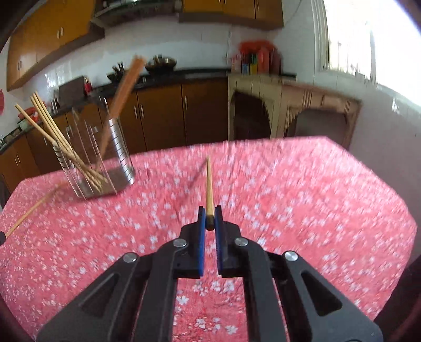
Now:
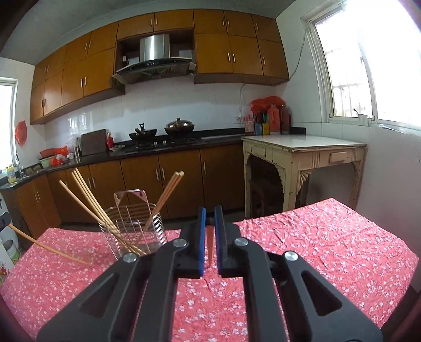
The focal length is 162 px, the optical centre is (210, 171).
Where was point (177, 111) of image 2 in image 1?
[159, 50]
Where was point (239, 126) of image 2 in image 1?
[225, 66]
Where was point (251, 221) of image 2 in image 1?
[235, 143]
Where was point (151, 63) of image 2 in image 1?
[134, 3]
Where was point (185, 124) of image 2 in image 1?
[166, 60]
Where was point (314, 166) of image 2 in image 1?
[305, 103]
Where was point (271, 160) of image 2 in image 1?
[258, 92]
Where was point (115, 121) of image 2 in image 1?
[94, 66]
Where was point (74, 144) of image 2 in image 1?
[51, 97]
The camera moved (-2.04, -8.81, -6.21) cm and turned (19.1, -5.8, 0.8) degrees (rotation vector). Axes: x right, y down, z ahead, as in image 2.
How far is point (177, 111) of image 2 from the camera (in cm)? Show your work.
In image 1: (159, 50)
Lens distortion: too large to triangulate
Depth by eye ≈ 180.7 cm
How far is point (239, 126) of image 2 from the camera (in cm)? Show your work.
In image 1: (225, 66)
Lens distortion: too large to triangulate
Depth by eye ≈ 196.8 cm
